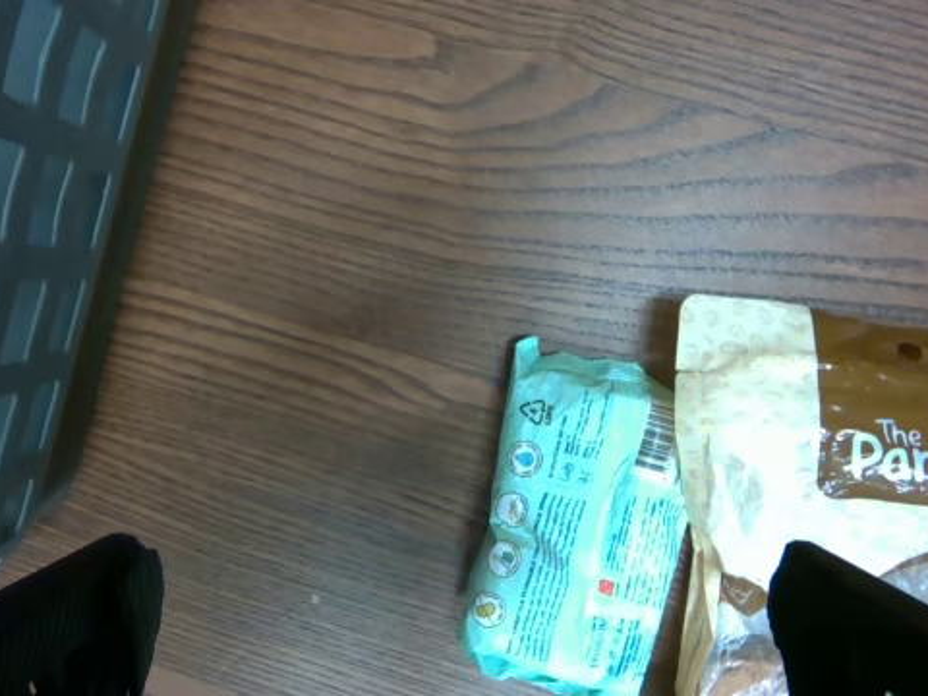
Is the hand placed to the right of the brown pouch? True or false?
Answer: false
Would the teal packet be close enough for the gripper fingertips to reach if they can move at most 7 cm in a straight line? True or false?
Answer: false
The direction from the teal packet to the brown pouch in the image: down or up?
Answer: up
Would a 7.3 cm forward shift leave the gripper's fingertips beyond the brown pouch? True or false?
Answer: false
